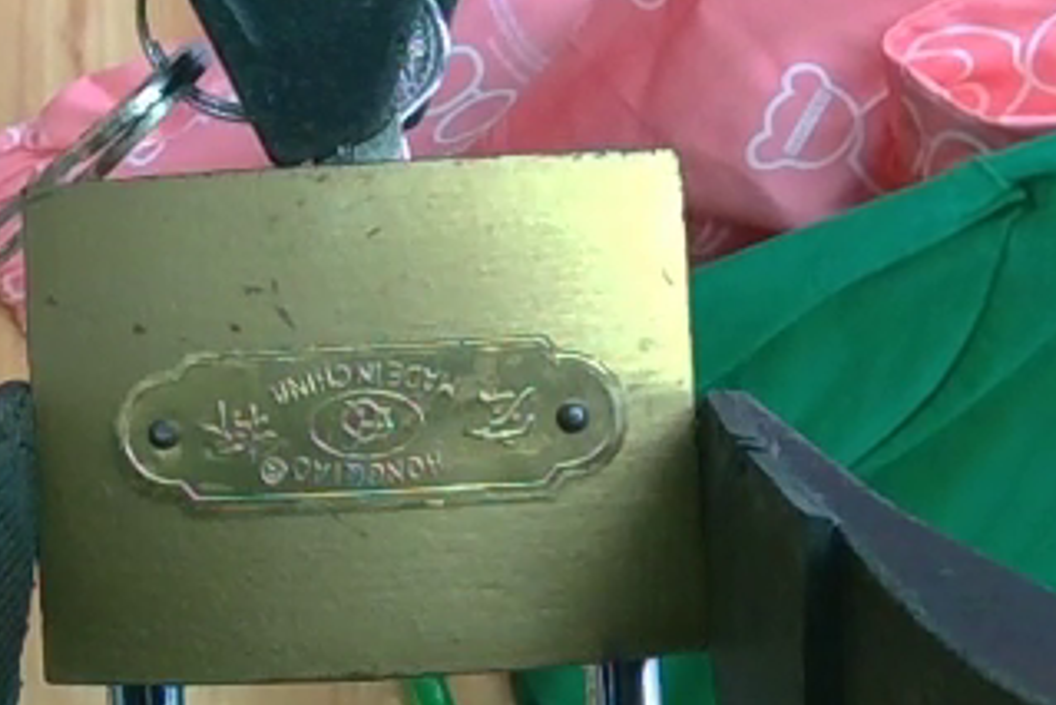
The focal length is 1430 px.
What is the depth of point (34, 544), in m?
0.136
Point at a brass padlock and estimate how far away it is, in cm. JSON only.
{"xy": [359, 349], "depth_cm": 13.7}
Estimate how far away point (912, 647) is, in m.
0.082
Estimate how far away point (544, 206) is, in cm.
13.9
